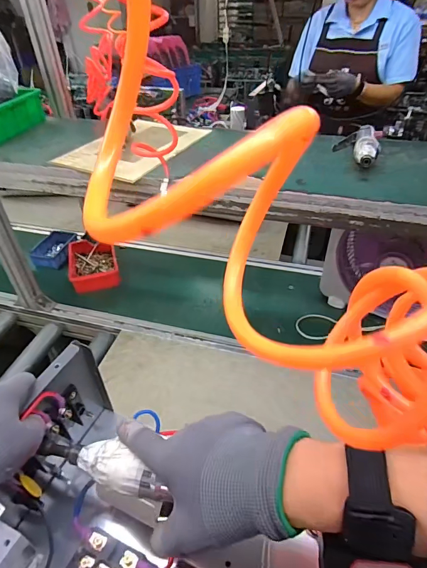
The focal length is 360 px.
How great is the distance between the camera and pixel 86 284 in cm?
101.4

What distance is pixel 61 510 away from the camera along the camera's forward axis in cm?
40.8

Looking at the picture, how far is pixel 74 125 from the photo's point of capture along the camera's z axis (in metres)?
0.975

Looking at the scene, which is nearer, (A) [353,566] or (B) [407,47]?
(A) [353,566]

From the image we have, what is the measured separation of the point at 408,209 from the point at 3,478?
607 millimetres

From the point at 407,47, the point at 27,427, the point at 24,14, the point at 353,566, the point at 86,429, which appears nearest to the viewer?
the point at 353,566

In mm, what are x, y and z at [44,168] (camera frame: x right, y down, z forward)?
(-331, -226, 715)

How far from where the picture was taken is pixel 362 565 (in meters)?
0.227

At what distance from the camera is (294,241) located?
1.251 meters

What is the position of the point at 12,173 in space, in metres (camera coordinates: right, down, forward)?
(-0.411, -0.226, 0.745)

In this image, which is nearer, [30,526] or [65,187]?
[30,526]

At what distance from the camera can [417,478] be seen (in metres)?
0.204

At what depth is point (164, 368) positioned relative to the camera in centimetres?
83.7

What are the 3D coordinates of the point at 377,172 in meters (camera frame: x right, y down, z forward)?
(0.290, -0.197, 0.646)

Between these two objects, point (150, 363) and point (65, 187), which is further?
point (150, 363)

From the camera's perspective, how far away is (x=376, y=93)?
4.520 ft

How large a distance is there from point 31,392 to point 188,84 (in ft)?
8.214

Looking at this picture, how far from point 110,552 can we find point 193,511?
15.3cm

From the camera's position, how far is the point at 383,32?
1.276 metres

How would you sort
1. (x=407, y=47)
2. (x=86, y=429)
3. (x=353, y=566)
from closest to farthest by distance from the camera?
(x=353, y=566) → (x=86, y=429) → (x=407, y=47)

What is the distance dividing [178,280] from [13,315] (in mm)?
499

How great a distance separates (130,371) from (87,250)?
18.70 inches

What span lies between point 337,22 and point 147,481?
161.6cm
